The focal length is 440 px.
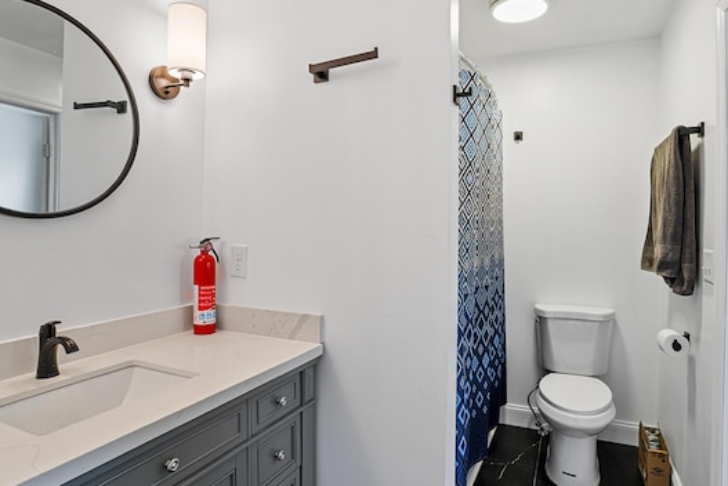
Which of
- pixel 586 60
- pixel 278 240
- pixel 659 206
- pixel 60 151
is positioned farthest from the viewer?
pixel 586 60

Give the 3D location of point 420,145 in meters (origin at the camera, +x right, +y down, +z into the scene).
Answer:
(0.18, -0.32, 1.40)

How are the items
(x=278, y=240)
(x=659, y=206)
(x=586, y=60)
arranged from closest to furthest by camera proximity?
1. (x=278, y=240)
2. (x=659, y=206)
3. (x=586, y=60)

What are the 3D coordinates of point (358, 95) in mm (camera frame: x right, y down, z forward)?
(-18, -508, 1498)

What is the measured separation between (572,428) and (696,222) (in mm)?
1087

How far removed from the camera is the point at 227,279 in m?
1.76

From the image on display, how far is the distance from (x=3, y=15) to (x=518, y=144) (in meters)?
2.59

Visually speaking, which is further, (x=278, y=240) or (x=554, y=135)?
(x=554, y=135)

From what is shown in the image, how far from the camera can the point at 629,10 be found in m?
2.24

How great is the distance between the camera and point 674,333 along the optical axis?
1931 mm

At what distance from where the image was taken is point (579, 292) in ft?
8.96

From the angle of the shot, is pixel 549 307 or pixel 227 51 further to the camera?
pixel 549 307

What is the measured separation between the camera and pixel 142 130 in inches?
61.5

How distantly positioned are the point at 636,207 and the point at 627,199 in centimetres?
7

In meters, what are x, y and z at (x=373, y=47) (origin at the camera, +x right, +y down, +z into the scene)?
(0.03, -0.67, 1.47)

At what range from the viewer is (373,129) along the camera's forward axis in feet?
4.84

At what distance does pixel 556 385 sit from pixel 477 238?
3.23 feet

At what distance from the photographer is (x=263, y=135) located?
167cm

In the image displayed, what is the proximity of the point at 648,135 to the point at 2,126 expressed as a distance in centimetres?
302

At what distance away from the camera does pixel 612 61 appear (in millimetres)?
2615

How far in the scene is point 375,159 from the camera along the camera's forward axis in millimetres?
1475

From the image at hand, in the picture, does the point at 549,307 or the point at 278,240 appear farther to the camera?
the point at 549,307

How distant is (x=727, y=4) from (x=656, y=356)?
1.95 m
